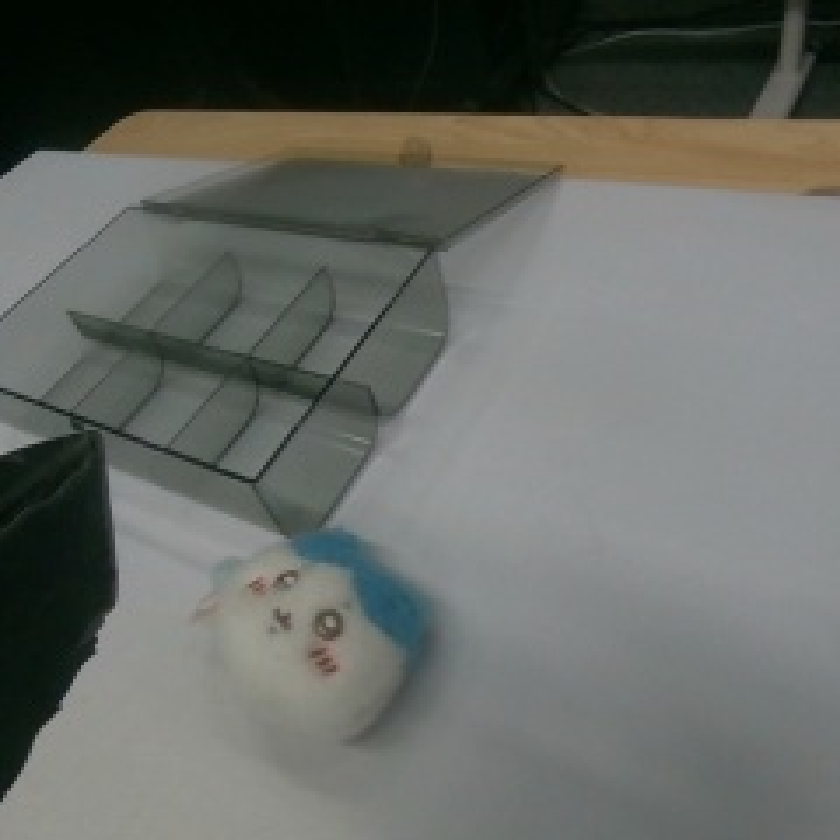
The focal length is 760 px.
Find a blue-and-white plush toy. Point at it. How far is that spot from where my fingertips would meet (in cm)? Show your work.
Where the fingertips would meet: at (465, 464), depth ~ 11.2 cm
Blue-and-white plush toy: at (316, 617), depth ~ 21.3 cm
Forward = object depth - fingertip depth = 21.3 - 11.2 = 10.1 cm
Right of the fingertips ~ -3.3 cm
Down from the fingertips ~ 4.9 cm
Straight-line distance = sqrt(forward**2 + right**2 + down**2) = sqrt(10.1**2 + (-3.3)**2 + 4.9**2) = 11.7 cm
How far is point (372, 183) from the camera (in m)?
0.412
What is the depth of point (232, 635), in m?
0.219
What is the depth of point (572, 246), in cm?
34.8
